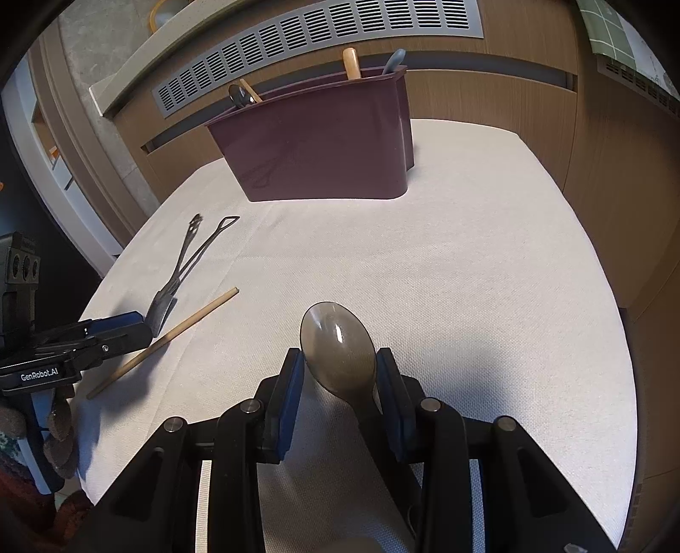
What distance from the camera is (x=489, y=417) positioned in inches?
3.67

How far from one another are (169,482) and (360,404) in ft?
0.292

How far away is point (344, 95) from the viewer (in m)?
0.143

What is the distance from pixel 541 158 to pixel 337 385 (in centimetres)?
43.4

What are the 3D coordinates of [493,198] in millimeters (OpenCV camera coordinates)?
(129, -75, 181)

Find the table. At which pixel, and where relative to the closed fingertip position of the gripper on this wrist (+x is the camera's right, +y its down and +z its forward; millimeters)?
(488,277), offset (89, -43, 9)

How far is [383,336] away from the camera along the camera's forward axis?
0.134m

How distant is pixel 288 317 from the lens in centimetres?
15.7

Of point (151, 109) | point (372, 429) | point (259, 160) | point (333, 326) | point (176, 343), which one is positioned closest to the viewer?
point (372, 429)

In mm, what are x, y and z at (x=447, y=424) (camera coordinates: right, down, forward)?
(32, 40, 65)

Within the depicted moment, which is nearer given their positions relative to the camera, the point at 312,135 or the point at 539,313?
the point at 539,313

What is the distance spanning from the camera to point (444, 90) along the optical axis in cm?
26.2

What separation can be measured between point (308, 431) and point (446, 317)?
3.59 inches

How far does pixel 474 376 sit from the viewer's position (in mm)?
108

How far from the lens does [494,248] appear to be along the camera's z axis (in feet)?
0.492

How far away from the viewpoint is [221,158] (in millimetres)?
445

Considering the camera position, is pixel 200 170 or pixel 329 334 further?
pixel 200 170

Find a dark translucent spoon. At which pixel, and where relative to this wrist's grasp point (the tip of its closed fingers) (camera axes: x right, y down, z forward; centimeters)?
[340,345], offset (0.0, -1.0, -0.8)

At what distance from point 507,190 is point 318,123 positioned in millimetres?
168
